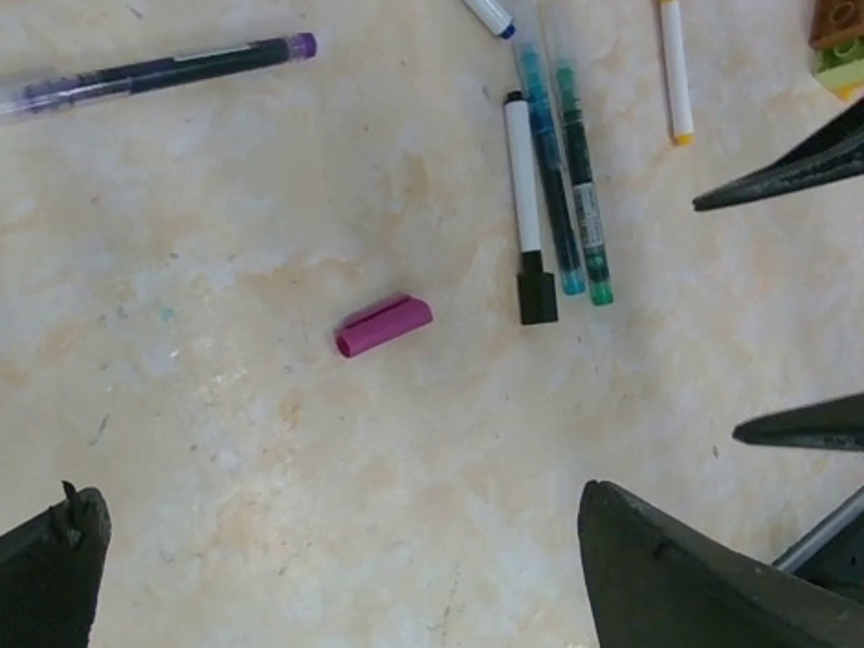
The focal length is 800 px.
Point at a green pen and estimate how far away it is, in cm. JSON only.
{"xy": [580, 175], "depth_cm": 37.4}
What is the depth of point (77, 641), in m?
0.13
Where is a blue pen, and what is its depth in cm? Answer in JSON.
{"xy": [521, 0], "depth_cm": 36.2}
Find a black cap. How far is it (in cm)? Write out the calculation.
Location: (538, 285)
Edge pixels: (533, 253), (540, 324)
Apparent size = √((540 − 533)² + (324 − 253)²) = 71 px
Physical size ≈ 3.2 cm
Depth = focal length × physical size ÷ apparent size = 800 × 3.2 ÷ 71 = 36.1 cm
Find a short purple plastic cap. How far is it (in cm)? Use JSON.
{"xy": [402, 312], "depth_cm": 32.3}
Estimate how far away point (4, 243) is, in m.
0.26
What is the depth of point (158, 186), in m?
0.28
